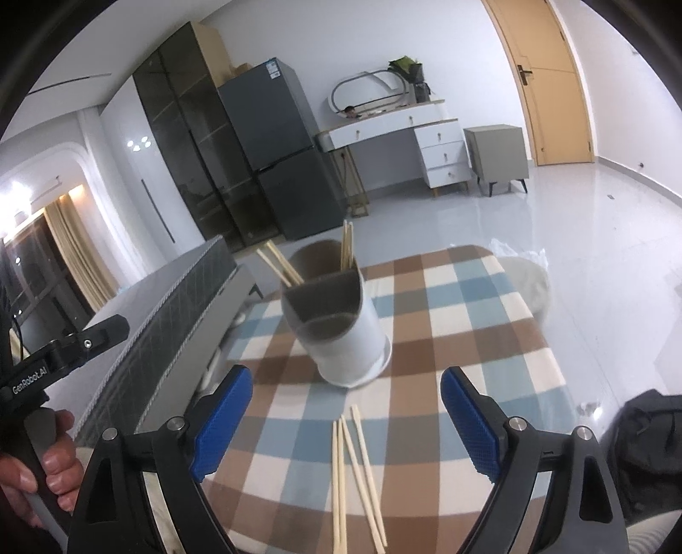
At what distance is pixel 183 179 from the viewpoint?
6.020ft

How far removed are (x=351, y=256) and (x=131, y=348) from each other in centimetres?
78.2

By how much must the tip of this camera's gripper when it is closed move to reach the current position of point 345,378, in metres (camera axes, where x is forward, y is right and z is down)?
(0.214, -0.004, 0.074)

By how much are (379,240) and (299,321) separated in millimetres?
1274

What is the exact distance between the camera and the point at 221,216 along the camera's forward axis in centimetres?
205.2

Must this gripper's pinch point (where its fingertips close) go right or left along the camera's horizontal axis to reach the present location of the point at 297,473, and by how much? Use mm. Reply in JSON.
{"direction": "left", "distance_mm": 64}

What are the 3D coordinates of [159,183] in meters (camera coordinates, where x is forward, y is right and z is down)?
(1.853, -1.786, -1.073)

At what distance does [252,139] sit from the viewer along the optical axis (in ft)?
5.046

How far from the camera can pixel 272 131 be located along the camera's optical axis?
1.505 meters

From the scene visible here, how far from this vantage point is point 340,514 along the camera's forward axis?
0.705ft

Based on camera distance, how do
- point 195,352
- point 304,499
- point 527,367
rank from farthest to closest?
point 195,352 → point 527,367 → point 304,499

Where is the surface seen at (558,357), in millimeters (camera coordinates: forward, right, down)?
(571, 616, 179)

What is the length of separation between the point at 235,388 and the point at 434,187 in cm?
198.1

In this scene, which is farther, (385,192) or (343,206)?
(385,192)

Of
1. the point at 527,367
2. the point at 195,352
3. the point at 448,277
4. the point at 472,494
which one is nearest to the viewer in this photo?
the point at 472,494

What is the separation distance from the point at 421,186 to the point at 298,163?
1.113m

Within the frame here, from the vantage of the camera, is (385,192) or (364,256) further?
(385,192)

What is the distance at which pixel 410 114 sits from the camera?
1436mm

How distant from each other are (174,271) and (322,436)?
112.6cm

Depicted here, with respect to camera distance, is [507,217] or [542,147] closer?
[507,217]

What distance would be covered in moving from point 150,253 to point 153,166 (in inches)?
36.22

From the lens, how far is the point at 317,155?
162.5cm

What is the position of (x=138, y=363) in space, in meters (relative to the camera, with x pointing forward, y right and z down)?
(0.626, -0.670, 0.214)

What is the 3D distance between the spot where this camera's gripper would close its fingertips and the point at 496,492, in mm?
94

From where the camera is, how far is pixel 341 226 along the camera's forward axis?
195.0cm

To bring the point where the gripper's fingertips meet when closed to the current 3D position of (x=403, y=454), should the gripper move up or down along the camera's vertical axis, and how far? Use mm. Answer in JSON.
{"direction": "down", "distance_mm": 144}

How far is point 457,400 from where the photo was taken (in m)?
0.091
